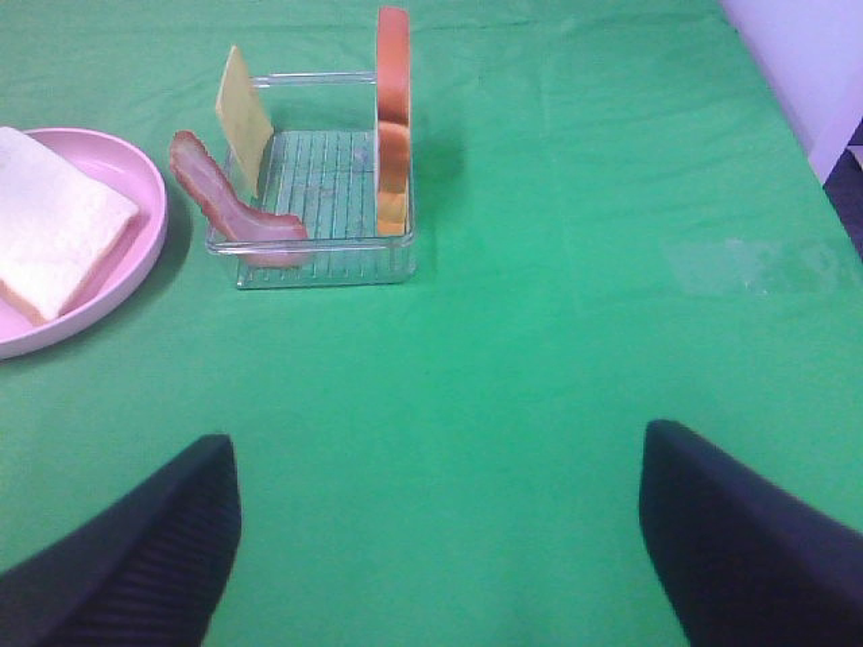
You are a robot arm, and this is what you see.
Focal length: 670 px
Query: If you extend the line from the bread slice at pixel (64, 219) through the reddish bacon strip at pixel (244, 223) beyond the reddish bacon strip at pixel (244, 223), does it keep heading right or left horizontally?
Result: right
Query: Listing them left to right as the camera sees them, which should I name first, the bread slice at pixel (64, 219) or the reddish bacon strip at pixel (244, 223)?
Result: the bread slice
